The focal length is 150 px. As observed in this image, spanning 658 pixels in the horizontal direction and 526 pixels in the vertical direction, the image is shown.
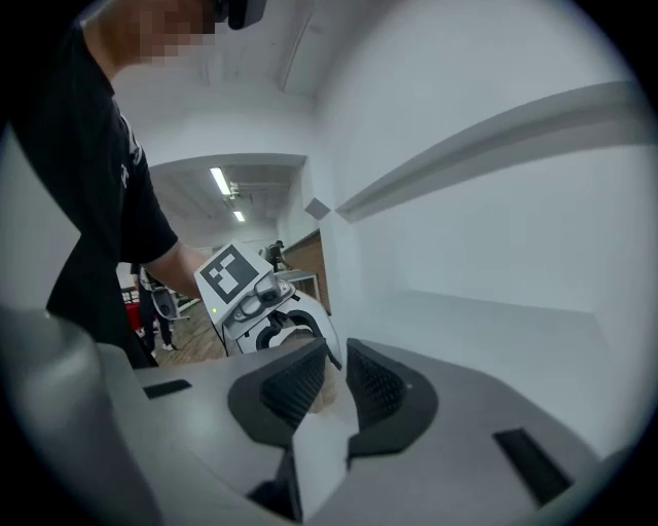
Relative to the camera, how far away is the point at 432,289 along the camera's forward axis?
2.782ft

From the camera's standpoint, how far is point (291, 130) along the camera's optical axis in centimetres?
141.1

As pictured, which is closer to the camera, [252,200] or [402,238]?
[402,238]

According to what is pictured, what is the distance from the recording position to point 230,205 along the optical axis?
398.6 centimetres

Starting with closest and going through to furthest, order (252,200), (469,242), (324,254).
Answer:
(469,242) < (324,254) < (252,200)

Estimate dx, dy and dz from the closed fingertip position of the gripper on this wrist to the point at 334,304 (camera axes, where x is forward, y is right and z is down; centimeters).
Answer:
(169.5, 4.0, 43.4)

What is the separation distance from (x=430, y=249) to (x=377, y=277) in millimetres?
572

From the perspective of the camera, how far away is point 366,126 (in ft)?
2.86

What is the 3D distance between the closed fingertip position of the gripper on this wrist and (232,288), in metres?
0.12

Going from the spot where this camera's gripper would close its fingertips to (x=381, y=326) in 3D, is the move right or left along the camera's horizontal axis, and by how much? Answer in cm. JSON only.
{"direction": "right", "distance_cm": 21.4}

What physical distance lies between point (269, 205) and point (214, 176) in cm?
283.0

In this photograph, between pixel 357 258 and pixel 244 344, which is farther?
pixel 357 258

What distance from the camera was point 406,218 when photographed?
93.9cm

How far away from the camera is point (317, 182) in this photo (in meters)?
1.46

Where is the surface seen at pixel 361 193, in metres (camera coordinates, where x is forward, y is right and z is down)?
(1.128, 0.228, -0.540)

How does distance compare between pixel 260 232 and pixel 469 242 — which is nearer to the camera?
pixel 469 242

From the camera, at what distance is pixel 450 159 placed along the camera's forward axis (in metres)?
0.58

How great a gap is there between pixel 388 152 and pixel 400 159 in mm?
118

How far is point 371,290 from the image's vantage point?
144.0 centimetres

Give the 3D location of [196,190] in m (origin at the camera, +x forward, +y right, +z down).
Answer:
(3.422, -3.922, -2.126)

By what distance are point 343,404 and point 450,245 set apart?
2.787 ft

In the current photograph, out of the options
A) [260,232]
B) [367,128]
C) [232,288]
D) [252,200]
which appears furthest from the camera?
[260,232]

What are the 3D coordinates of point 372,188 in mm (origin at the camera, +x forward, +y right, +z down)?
(1042, 296, -545)

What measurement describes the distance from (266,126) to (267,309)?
202.2cm

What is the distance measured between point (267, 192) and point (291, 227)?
117.3cm

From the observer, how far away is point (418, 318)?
58.8cm

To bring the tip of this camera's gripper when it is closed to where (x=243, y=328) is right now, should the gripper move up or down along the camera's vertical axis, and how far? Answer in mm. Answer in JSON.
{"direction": "down", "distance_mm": 27}
